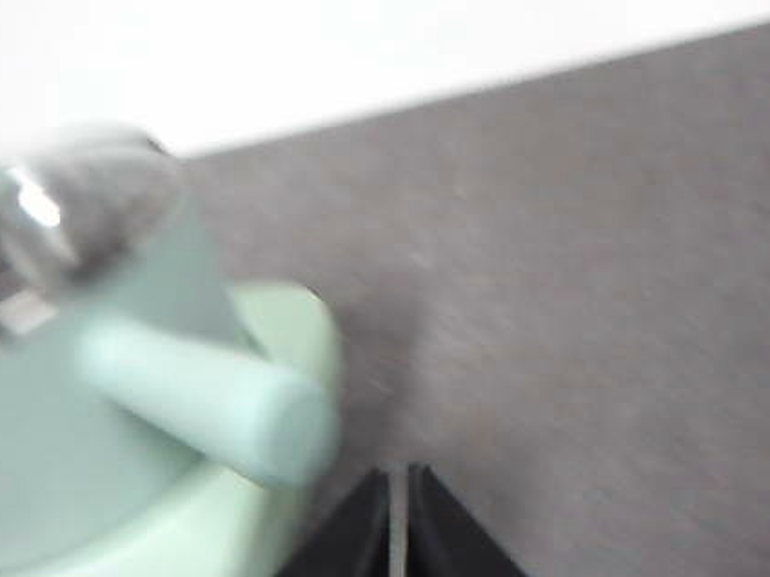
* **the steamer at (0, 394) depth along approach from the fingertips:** 4.6 in
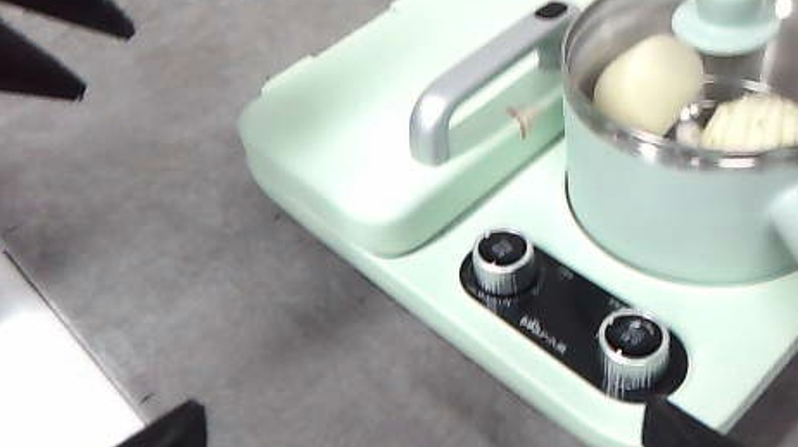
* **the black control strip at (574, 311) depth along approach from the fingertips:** 10.2 in
